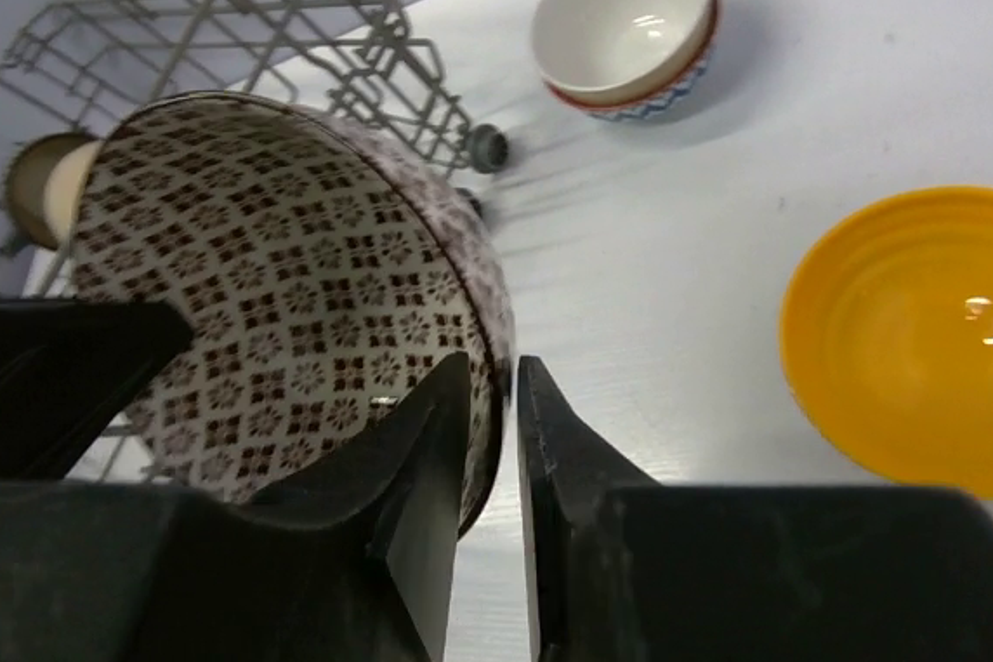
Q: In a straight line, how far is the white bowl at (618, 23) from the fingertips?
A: About 376 mm.
